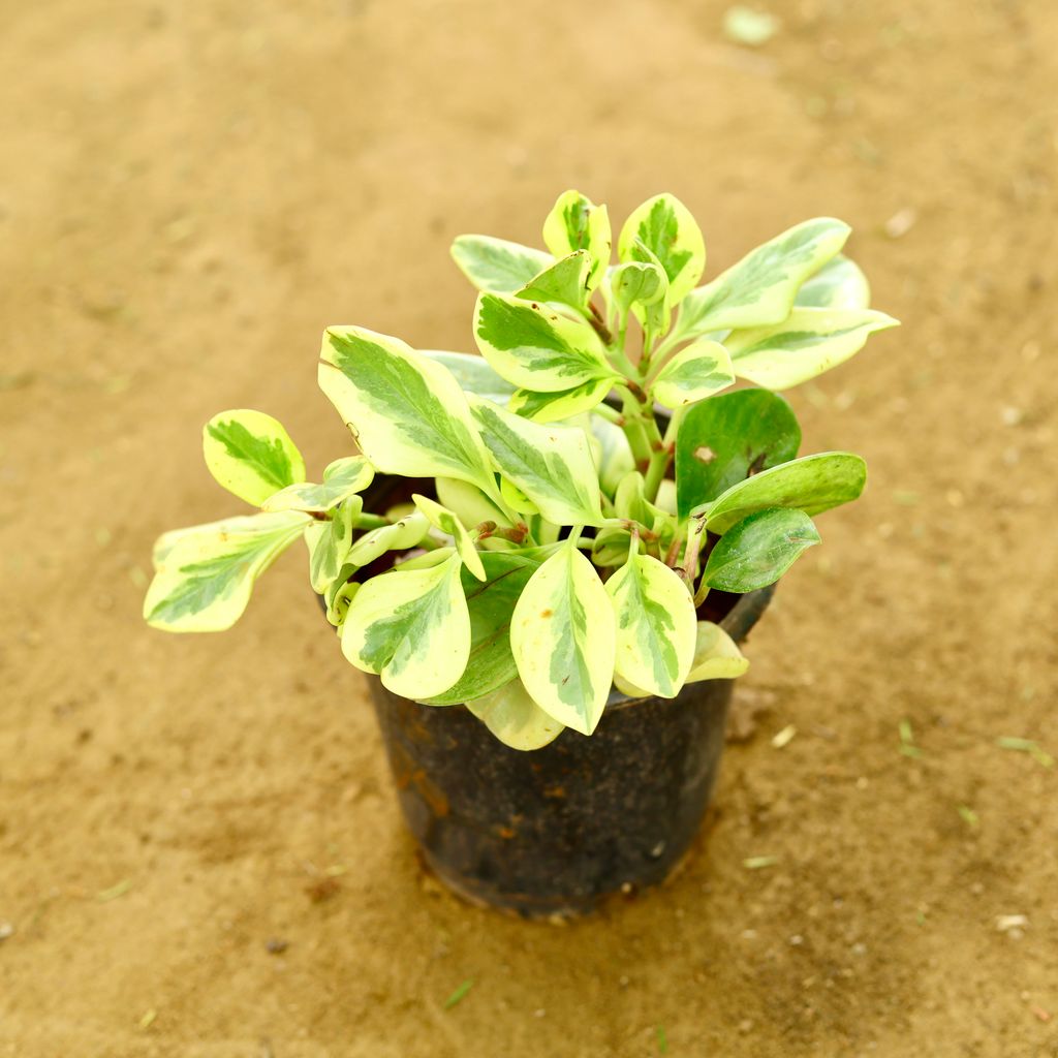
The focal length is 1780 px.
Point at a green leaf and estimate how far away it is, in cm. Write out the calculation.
Location: (566, 641)
Opposite edges: (560, 552), (574, 729)
Size in pixels = √((574 − 560)² + (729 − 552)²) = 178 px
True size ≈ 4.8 cm
Depth = focal length × true size / size in pixels = 1780 × 4.8 / 178 = 48.0 cm
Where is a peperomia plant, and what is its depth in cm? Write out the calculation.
Location: (552, 471)
Opposite edges: (155, 624), (890, 317)
Size in pixels = √((890 − 155)² + (624 − 317)²) = 797 px
True size ≈ 23.0 cm
Depth = focal length × true size / size in pixels = 1780 × 23.0 / 797 = 51.4 cm
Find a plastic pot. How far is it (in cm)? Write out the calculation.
Location: (559, 791)
Opposite edges: (409, 827), (717, 759)
Size in pixels = √((717 − 409)² + (827 − 759)²) = 315 px
True size ≈ 10.8 cm
Depth = focal length × true size / size in pixels = 1780 × 10.8 / 315 = 61.0 cm
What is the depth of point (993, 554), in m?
0.795
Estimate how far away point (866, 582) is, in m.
0.789
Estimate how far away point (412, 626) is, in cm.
48.9
